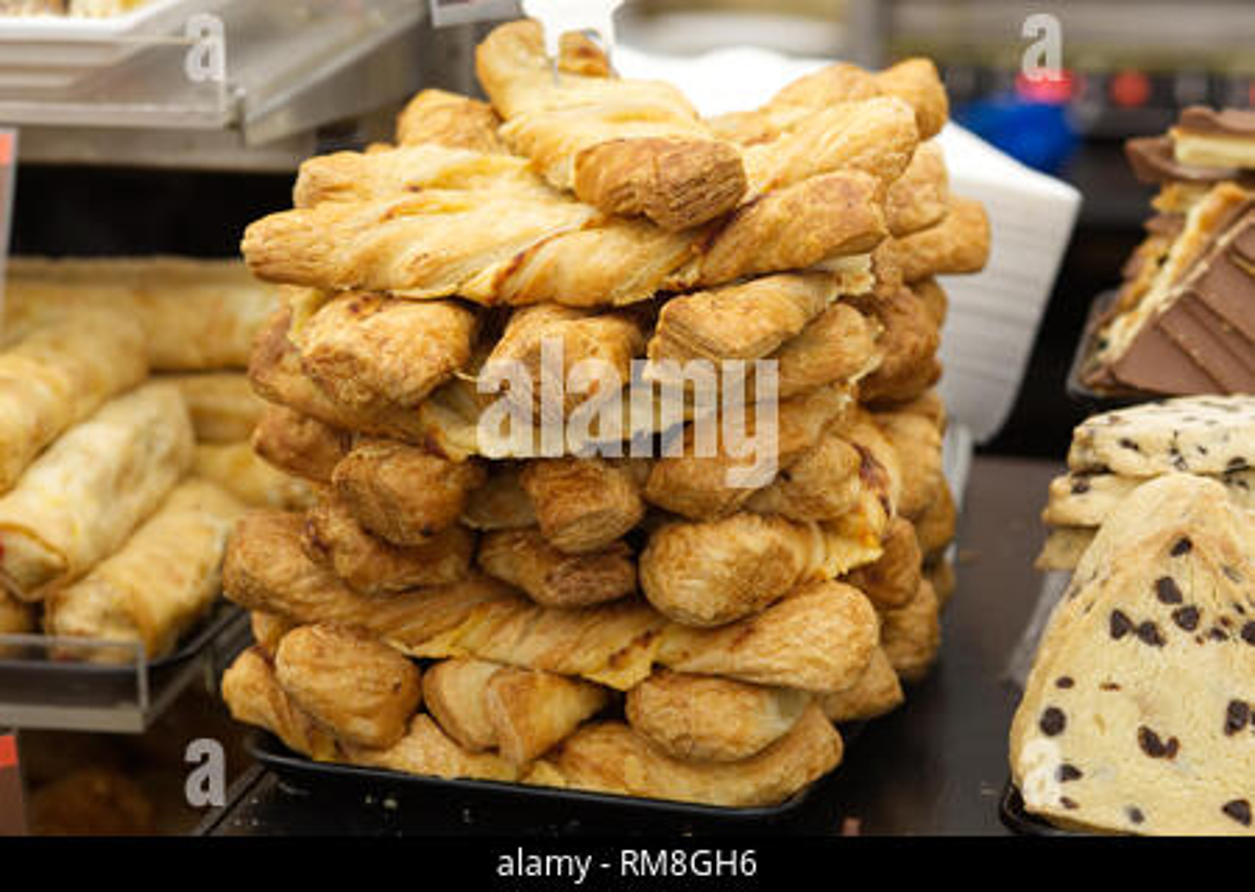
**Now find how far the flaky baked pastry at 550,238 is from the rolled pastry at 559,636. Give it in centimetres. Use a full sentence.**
The distance of the rolled pastry at 559,636 from the flaky baked pastry at 550,238 is about 12.0 centimetres.

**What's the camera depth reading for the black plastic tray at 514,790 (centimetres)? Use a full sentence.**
Seen from the camera, the black plastic tray at 514,790 lies at a depth of 78.0 centimetres.

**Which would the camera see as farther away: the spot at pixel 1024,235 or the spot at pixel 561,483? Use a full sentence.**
Comparing how far the spot at pixel 1024,235 and the spot at pixel 561,483 are from the camera, the farther is the spot at pixel 1024,235.

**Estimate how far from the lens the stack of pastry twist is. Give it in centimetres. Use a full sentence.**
In camera coordinates, the stack of pastry twist has a depth of 74.0 centimetres.

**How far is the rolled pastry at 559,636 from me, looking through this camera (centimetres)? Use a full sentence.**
Relative to the camera, the rolled pastry at 559,636 sits at a depth of 78.0 centimetres.

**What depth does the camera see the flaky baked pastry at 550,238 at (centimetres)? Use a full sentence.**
The distance from the camera to the flaky baked pastry at 550,238 is 74.9 centimetres.

